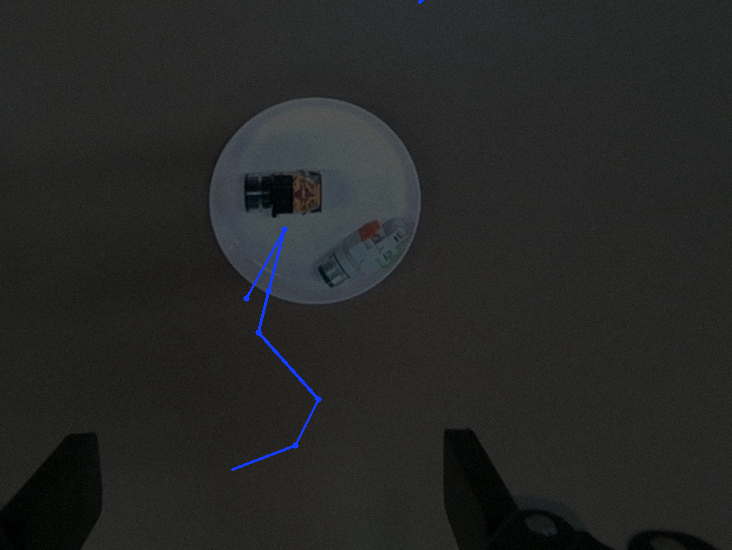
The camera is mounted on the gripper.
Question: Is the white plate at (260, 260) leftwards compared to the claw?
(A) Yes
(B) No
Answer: A

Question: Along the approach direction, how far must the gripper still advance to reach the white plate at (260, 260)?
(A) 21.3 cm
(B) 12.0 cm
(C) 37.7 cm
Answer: C

